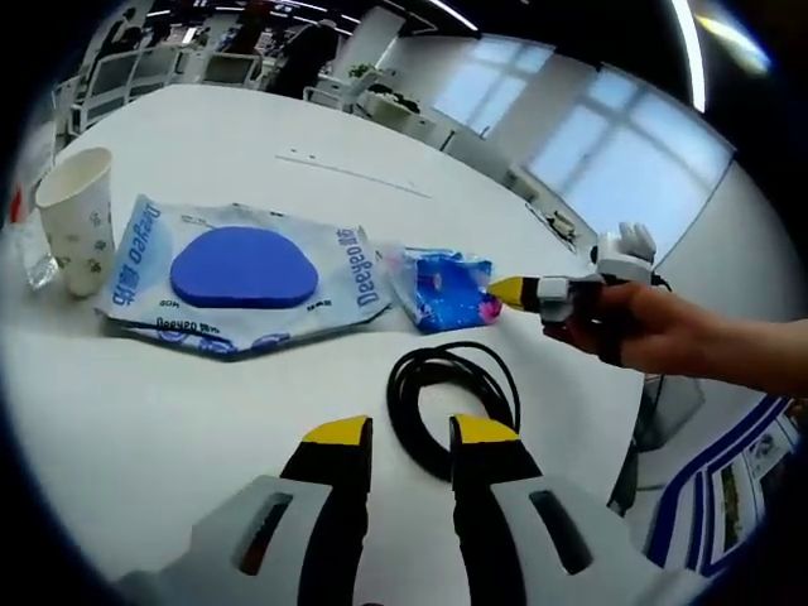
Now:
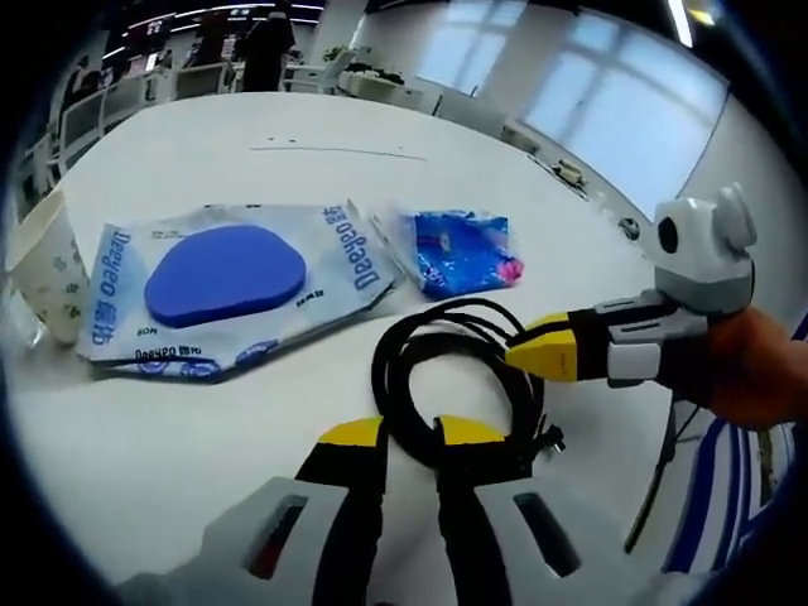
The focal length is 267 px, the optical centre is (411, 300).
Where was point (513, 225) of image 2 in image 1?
[496, 269]
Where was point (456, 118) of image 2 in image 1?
[463, 156]
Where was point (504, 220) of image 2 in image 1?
[488, 263]
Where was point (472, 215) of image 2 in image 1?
[460, 255]
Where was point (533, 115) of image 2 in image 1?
[537, 163]
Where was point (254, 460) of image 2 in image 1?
[255, 432]
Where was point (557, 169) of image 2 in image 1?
[551, 220]
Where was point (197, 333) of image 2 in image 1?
[217, 315]
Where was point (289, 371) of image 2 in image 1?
[295, 363]
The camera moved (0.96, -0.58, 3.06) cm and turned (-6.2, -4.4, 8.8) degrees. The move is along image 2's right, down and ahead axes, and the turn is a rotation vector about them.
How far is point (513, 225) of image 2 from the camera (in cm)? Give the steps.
Match in image 1: (496, 269)
Lens distortion: too large to triangulate
Estimated depth: about 35.3 cm
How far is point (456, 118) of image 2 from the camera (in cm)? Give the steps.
Match in image 1: (463, 156)
Lens distortion: too large to triangulate
Estimated depth: about 128.7 cm
